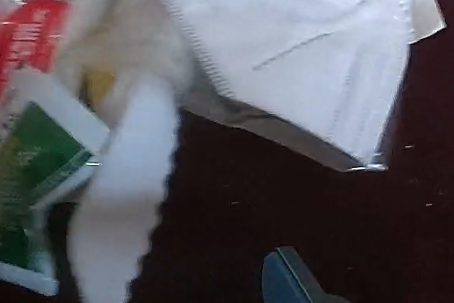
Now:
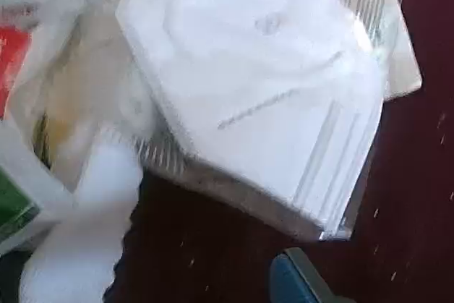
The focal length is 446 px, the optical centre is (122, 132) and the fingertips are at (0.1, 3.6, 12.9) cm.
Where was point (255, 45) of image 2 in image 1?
out of view
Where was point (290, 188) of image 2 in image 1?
[324, 124]
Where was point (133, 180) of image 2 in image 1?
[173, 123]
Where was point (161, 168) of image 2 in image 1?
[200, 108]
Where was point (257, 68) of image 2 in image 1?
[286, 17]
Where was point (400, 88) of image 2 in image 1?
[424, 31]
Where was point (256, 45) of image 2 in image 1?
out of view
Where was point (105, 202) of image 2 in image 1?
[147, 145]
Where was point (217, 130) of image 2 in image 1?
[251, 73]
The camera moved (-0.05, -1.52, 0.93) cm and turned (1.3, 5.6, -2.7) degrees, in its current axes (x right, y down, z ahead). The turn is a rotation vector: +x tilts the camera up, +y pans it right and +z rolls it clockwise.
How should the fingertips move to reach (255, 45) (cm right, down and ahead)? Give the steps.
Same point in image 1: out of view, so can't triangulate
Estimated depth ≈ 16.2 cm
Right of the camera ≈ 5.0 cm
Down from the camera ≈ -3.3 cm
From the fingertips = (right, down, depth) − fingertips = (5.0, -3.3, 16.2) − (0.1, 3.6, 12.9) = (4.9, -6.9, 3.3) cm
Between the fingers? no
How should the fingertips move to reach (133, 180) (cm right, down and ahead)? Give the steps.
Same point in image 1: (173, 123)
Lens distortion: small
With the camera's turn undone = (173, 123) rotated by (-1.3, -5.6, 2.7) degrees = (129, 135)
Parallax in y = 135 − 180 = -45 px
Pixels from centre = 135 − 132 = 3 px
Depth = (focal length × move down − pixels from centre × move ahead) ÷ parallax = (446 × (-1.52) − 3 × 0.93) ÷ (-45) = (-677.92 − 2.79) ÷ (-45) = -680.71 ÷ (-45) = 15.1 cm
Right of the camera = (x − centre x) × depth ÷ focal length = (133 − 122) × 15.1 ÷ 446 = 0.4 cm
Down from the camera = (y − centre y) × depth ÷ focal length = (180 − 132) × 15.1 ÷ 446 = 1.6 cm
From the fingertips = (right, down, depth) − fingertips = (0.4, 1.6, 15.1) − (0.1, 3.6, 12.9) = (0.3, -2.0, 2.2) cm
Between the fingers? no
